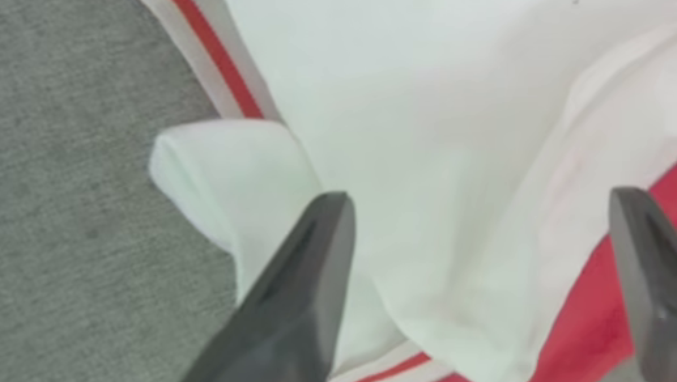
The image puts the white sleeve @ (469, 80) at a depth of 6.4 inches.
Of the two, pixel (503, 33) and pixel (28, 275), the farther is pixel (28, 275).
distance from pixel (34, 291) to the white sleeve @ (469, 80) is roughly 4.8 inches
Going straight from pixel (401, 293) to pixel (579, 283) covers 2.1 inches.
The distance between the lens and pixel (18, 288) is 7.3 inches.
